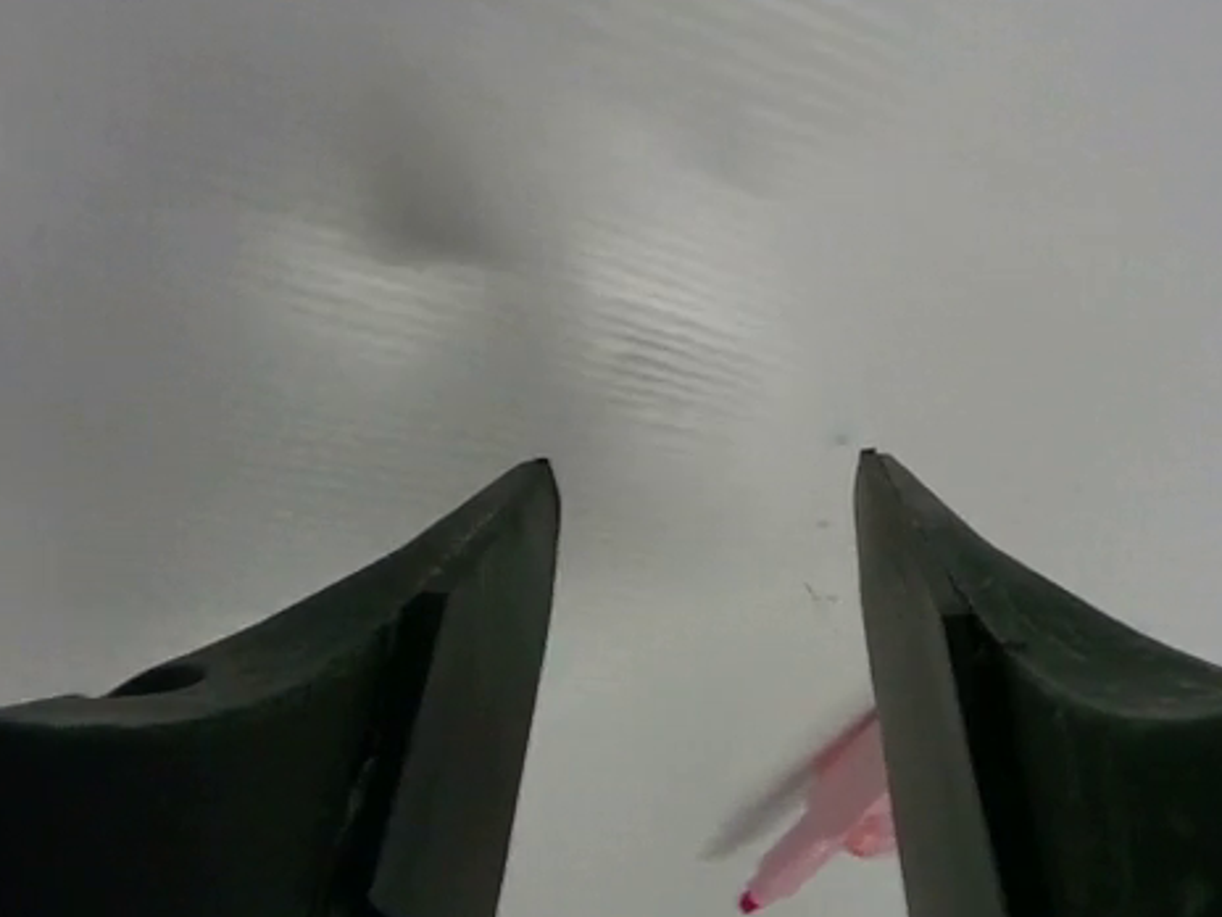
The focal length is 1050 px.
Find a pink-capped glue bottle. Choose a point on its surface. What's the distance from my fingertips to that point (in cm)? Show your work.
Where the fingertips would meet: at (706, 482), depth ≈ 14.9 cm
Pink-capped glue bottle: at (846, 820), depth ≈ 26.5 cm
Forward = object depth − fingertip depth = 26.5 − 14.9 = 11.6 cm
Right of the fingertips ≈ 3.2 cm
Down from the fingertips ≈ 10.2 cm
Total distance = √(forward² + right² + down²) = √(11.6² + 3.2² + 10.2²) = 15.8 cm
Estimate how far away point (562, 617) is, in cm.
22.4
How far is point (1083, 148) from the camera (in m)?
0.20
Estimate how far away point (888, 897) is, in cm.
31.4
